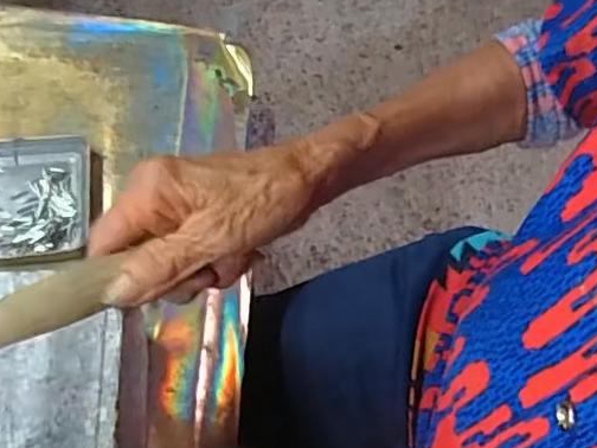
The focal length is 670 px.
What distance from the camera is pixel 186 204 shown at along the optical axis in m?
0.30

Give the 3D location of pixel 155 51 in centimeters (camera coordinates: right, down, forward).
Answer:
(-11.5, -14.0, 56.2)

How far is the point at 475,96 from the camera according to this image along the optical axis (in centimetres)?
36.9

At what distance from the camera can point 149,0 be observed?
1440 mm

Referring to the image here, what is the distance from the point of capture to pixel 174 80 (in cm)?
55.0

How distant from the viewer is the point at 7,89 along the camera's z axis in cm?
54.2

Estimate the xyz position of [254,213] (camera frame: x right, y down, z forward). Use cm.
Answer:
(-1.9, -0.4, 29.7)

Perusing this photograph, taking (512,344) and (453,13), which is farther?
(453,13)

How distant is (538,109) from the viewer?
0.39m

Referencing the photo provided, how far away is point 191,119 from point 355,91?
78.8 cm

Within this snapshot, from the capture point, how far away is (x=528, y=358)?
291 millimetres

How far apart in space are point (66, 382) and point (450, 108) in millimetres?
245

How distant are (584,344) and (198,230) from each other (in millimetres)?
169

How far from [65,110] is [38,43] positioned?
75mm

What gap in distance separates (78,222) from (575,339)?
34.5cm

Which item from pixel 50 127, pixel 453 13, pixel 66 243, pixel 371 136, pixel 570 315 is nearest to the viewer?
pixel 570 315

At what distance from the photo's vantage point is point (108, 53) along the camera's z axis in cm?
56.0

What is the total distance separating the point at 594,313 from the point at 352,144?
13.7 cm

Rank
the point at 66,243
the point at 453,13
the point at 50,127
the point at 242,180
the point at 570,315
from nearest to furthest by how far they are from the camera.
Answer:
1. the point at 570,315
2. the point at 242,180
3. the point at 66,243
4. the point at 50,127
5. the point at 453,13

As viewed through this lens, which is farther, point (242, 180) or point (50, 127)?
point (50, 127)

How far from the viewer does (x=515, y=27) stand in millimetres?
397

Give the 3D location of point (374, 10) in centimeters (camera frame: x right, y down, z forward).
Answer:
(16.3, -44.6, 140.4)

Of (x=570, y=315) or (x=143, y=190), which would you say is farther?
(x=143, y=190)
